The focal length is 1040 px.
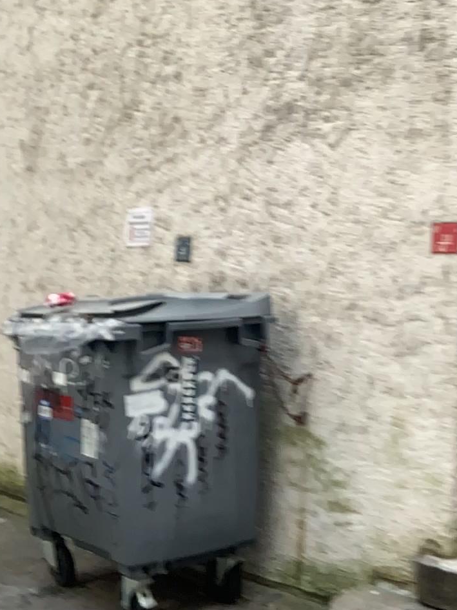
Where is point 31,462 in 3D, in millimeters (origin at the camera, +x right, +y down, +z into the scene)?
(-891, 709, 4897)

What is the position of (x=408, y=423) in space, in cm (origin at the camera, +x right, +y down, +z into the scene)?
(70, 46, 404)

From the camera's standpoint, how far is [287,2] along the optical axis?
4.77m

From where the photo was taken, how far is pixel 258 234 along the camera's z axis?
16.1 ft

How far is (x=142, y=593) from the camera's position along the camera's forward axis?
4363mm

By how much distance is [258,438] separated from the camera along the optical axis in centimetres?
471

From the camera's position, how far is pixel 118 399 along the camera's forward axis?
166 inches

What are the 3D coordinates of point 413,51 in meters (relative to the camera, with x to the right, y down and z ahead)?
(0.75, -1.03, 4.11)

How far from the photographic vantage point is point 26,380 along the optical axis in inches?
193

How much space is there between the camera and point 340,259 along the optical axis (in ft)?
14.5

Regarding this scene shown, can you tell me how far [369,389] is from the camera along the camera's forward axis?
424cm

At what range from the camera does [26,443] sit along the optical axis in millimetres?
4924
